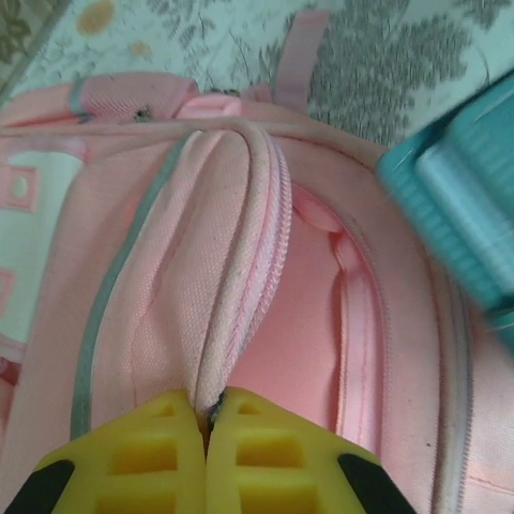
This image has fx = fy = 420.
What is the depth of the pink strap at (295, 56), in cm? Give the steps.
Physical span ≈ 2.7 cm
Edges: (282, 53), (316, 62)
Apparent span = √((316 - 282)² + (62 - 53)²) = 35 px
Distance from the camera = focal length · physical span / apparent span = 420 · 2.7 / 35 = 32.4 cm
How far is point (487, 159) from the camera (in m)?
0.09
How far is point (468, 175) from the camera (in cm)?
8.9
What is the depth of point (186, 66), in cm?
34.5
